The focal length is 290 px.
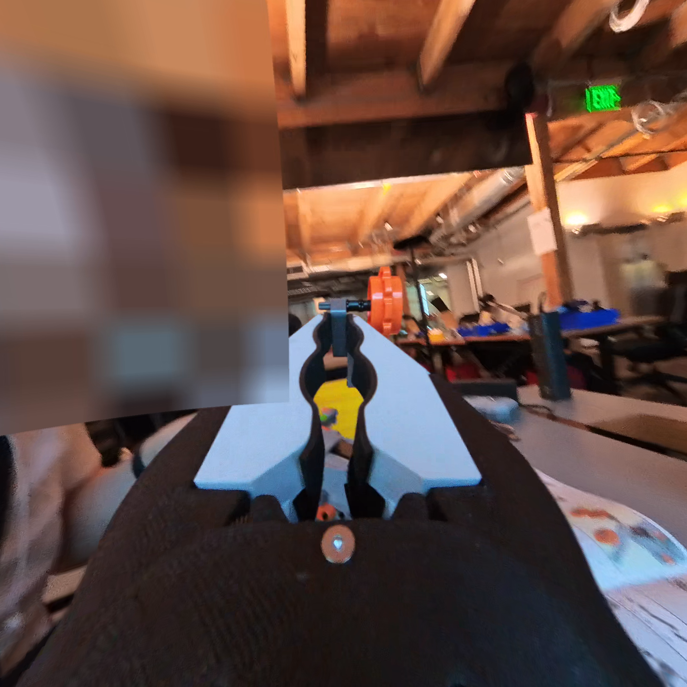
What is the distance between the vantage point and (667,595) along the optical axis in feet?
0.57

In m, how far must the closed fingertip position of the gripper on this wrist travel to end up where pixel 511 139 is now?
3.92

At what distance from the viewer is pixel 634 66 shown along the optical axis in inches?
122.68

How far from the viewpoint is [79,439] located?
0.34 metres

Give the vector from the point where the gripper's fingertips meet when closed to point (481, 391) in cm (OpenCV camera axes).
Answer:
(29.0, 11.4, 44.8)

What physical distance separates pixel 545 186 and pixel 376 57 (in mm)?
2103

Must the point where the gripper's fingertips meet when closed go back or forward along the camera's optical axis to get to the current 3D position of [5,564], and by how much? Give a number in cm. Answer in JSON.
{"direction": "forward", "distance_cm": 7.2}

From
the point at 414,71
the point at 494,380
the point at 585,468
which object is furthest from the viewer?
the point at 414,71

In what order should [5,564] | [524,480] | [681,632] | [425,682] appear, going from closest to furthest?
[425,682]
[524,480]
[681,632]
[5,564]

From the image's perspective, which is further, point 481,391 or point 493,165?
point 493,165

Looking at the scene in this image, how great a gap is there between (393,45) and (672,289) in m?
3.13

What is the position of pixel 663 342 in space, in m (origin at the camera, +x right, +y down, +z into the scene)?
(2.433, -0.004, 2.191)

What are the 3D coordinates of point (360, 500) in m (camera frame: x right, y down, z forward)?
(0.011, 0.105, 0.192)

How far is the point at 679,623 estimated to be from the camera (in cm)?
15.8

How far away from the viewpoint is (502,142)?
2972mm

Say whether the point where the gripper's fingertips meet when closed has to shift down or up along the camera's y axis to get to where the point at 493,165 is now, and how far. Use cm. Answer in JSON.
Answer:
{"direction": "up", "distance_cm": 182.8}

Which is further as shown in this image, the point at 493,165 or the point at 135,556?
the point at 493,165

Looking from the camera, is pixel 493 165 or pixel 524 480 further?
pixel 493 165

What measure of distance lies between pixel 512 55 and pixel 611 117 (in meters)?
1.38

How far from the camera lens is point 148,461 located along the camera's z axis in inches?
11.80

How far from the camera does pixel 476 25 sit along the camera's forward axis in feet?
8.41

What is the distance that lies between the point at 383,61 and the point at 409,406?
150.46 inches

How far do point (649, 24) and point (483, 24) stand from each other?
1.79 metres

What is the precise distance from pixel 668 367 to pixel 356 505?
4579 millimetres

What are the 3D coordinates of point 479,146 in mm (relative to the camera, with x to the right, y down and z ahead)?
(1390, -2020, 2951)

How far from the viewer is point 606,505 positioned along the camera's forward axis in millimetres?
244

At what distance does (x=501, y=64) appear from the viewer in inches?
116.49
